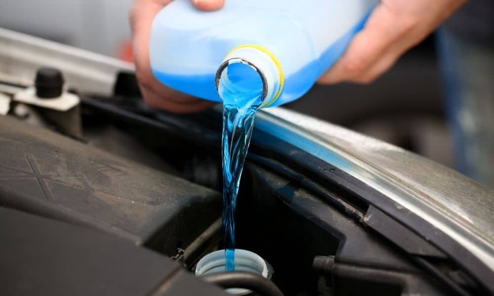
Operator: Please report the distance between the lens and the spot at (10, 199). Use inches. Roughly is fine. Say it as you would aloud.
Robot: Twenty-one inches
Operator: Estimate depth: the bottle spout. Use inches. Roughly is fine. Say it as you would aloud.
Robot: Twenty-three inches
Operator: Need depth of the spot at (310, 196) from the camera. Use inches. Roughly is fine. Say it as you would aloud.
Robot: Twenty-three inches
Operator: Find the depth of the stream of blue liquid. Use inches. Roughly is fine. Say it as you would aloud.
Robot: Twenty-four inches
